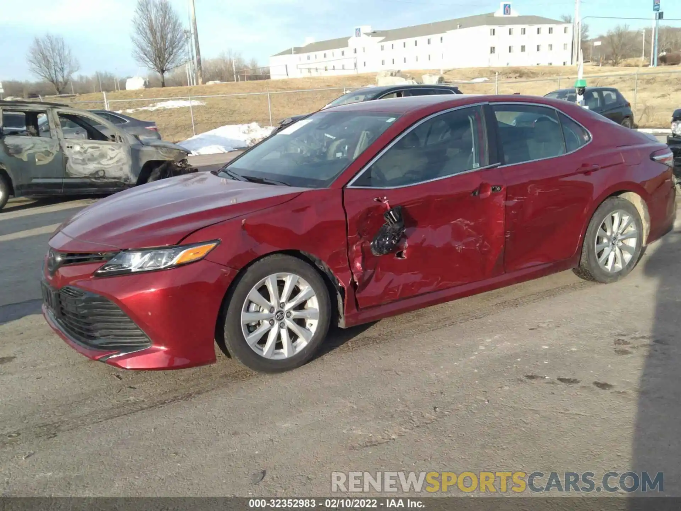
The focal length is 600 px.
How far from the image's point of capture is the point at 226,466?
114 inches

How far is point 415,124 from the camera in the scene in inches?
170

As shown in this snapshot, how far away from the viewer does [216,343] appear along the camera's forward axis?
391 centimetres

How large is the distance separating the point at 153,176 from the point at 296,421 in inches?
335

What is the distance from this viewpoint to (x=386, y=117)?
4.46 metres

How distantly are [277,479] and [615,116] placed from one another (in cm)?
1843

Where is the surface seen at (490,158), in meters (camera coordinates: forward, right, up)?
(4.52, 1.13, 0.73)

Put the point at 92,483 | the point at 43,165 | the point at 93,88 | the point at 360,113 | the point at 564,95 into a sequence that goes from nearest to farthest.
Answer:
the point at 92,483, the point at 360,113, the point at 43,165, the point at 564,95, the point at 93,88

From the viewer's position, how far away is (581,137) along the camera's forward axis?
5082 millimetres

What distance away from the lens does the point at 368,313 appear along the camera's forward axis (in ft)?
13.2

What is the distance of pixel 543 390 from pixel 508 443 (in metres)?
0.65

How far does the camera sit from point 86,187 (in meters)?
10.3

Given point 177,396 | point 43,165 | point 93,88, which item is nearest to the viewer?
point 177,396

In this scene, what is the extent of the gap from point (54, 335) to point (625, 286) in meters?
4.75

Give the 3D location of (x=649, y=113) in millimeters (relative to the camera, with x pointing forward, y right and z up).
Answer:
(24234, 12453, 5702)

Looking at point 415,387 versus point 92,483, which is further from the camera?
point 415,387

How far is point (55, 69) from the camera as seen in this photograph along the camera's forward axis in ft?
213

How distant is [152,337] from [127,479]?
0.85 meters

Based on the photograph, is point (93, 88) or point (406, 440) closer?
point (406, 440)

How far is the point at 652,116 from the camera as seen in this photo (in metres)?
24.0

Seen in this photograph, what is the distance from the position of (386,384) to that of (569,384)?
3.59 ft

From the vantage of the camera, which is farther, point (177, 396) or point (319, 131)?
point (319, 131)

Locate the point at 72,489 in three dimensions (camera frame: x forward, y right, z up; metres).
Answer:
(2.74, -1.22, -1.06)
